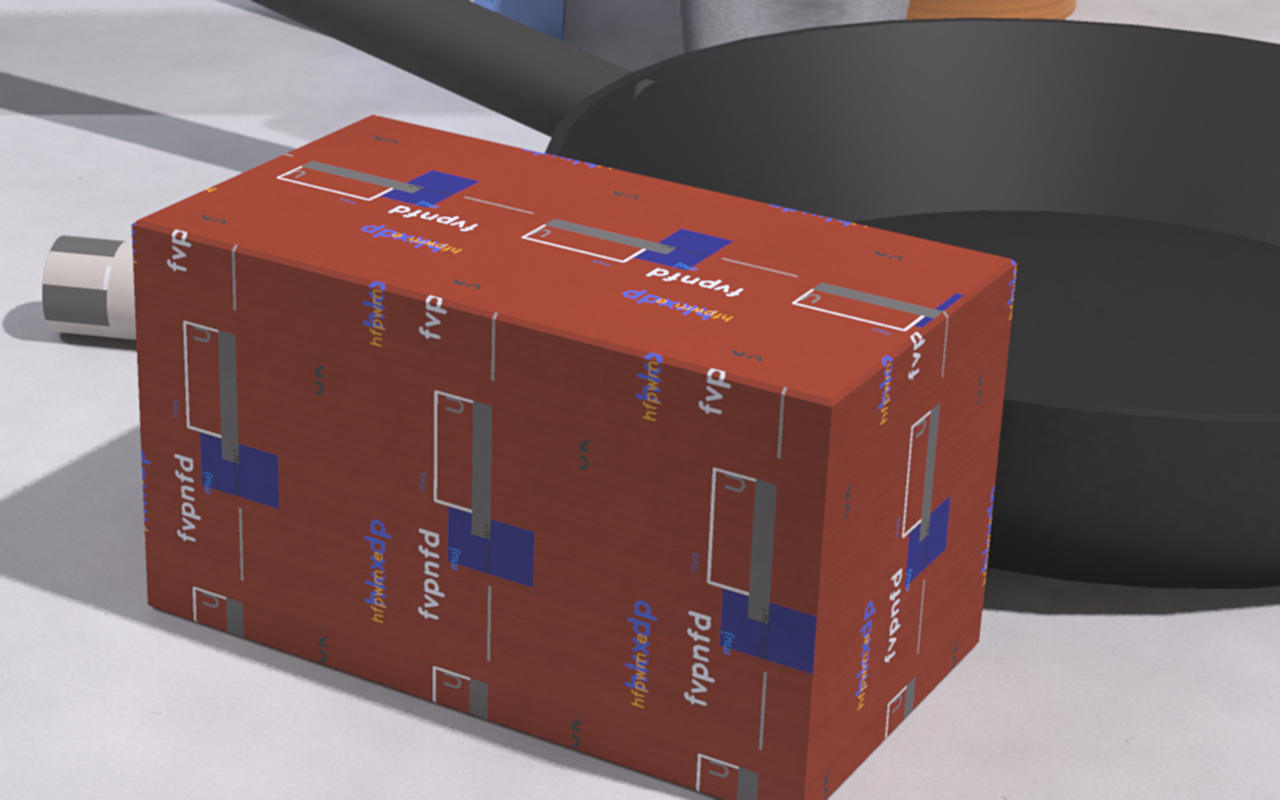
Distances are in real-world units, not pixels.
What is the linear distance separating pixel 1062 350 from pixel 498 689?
0.195 metres

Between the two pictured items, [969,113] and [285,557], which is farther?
[969,113]

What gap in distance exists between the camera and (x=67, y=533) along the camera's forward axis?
50.7cm

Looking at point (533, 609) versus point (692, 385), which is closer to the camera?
point (692, 385)

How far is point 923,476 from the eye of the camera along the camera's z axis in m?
0.435

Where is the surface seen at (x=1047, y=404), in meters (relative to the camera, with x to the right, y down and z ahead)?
(0.069, 0.001, 0.466)

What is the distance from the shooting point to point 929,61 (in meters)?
0.673

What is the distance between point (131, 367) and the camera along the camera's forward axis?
0.577m

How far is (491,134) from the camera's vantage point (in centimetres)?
72.3

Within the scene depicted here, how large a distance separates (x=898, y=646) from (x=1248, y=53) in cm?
27.8

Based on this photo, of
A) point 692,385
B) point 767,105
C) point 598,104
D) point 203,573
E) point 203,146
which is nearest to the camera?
point 692,385

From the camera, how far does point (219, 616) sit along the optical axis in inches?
18.63

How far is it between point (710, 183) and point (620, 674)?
22.4cm

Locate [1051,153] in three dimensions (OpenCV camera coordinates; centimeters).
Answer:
(10.2, -6.1, 67.4)

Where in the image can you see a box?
(574, 448)

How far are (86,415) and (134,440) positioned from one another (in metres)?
0.016

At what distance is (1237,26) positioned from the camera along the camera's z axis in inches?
33.14

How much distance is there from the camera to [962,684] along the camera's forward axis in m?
0.468
